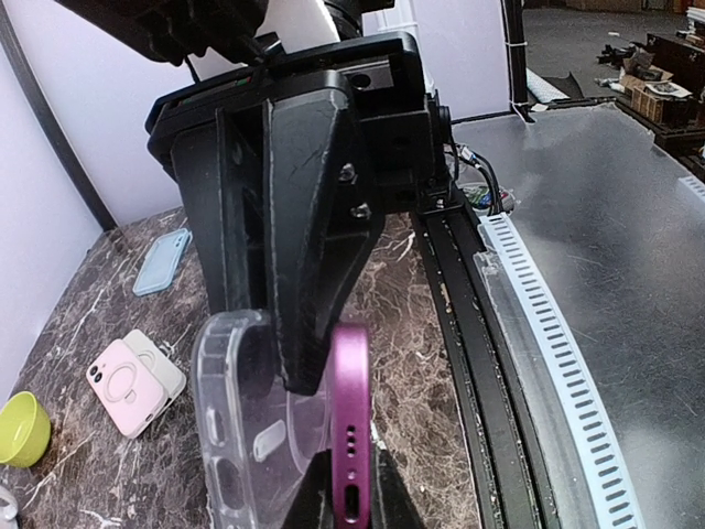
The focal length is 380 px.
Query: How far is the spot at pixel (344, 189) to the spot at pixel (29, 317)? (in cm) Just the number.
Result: 78.1
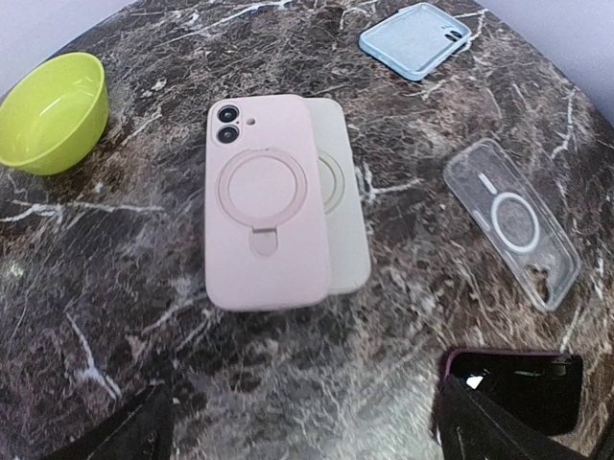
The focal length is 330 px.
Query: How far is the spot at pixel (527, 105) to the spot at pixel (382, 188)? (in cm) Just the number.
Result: 23.0
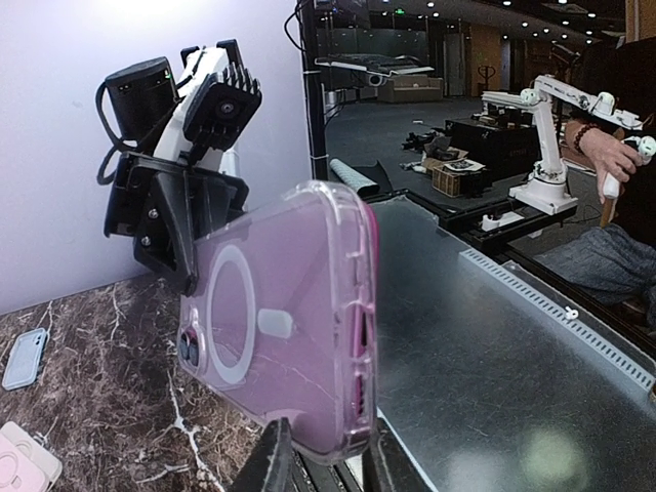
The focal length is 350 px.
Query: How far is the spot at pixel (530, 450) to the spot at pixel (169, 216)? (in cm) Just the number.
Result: 42.6
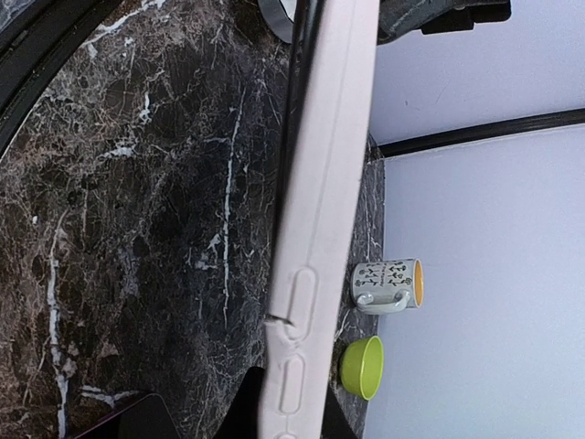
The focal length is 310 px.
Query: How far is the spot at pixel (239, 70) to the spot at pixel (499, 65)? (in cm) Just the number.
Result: 60.4
